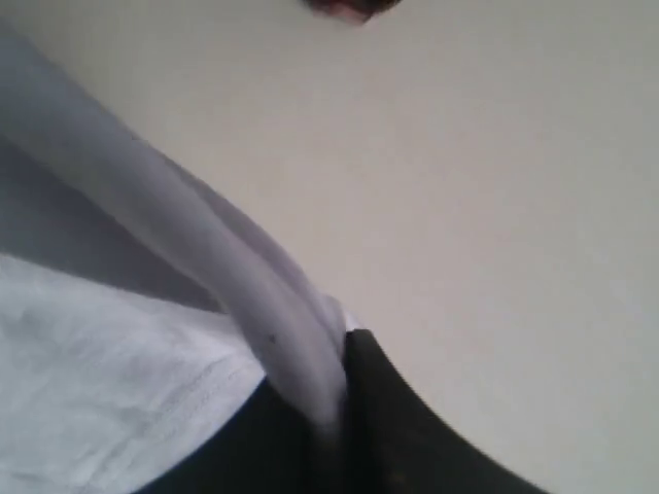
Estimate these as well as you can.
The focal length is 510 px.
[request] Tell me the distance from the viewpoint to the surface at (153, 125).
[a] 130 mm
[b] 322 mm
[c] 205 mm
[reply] [c] 205 mm
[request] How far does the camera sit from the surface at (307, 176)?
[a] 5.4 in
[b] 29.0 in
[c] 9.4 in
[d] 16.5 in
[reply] [c] 9.4 in
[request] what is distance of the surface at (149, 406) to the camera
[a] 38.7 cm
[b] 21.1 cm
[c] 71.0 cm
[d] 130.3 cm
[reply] [b] 21.1 cm
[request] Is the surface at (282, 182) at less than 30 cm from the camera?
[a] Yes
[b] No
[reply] [a] Yes
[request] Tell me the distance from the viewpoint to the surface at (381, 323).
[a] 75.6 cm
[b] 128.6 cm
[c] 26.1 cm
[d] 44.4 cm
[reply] [c] 26.1 cm
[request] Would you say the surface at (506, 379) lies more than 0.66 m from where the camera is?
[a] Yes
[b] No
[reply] [b] No
